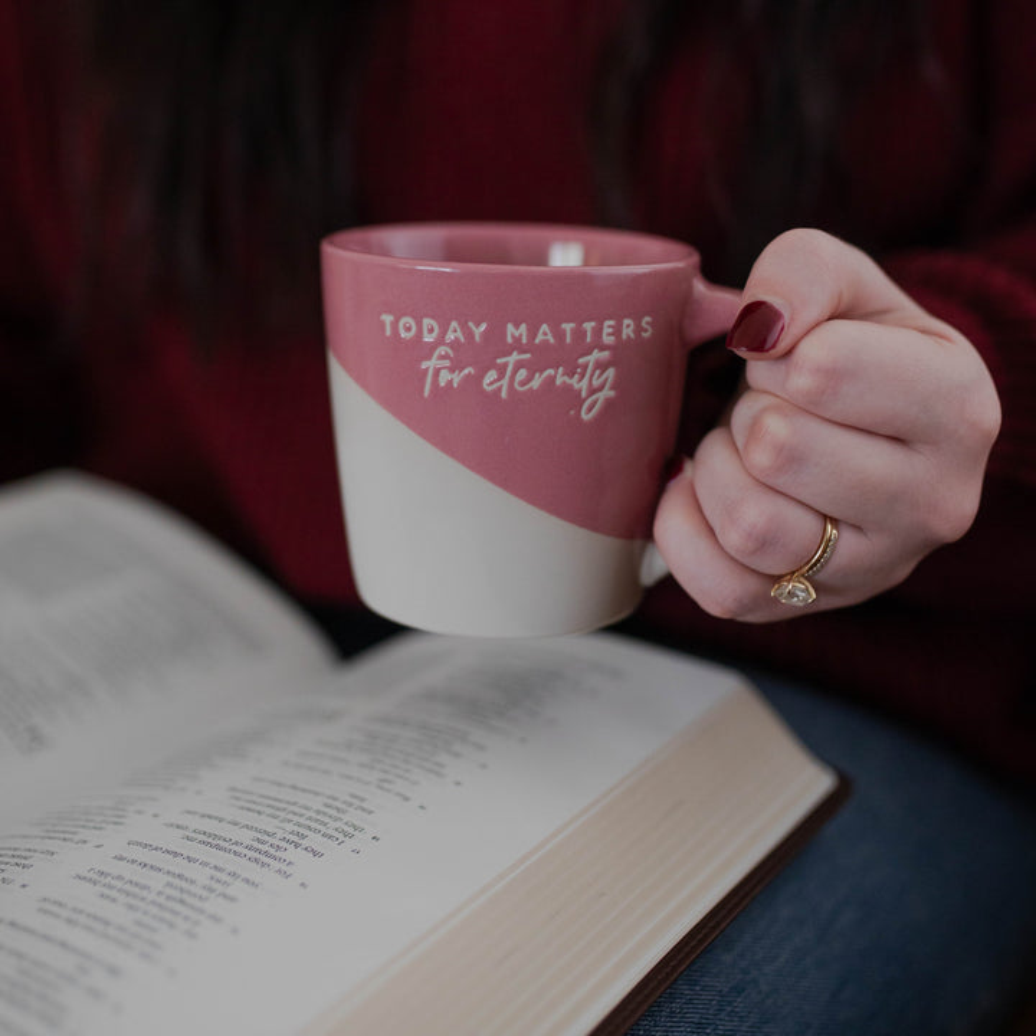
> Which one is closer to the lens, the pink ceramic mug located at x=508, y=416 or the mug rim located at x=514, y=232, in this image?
pink ceramic mug
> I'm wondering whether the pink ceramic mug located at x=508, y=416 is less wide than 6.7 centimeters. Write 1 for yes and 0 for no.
0
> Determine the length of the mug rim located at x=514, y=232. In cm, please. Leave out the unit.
9.5
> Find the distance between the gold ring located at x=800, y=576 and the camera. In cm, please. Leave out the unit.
34.6
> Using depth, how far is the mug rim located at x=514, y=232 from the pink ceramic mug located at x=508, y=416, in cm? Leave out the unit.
7.5
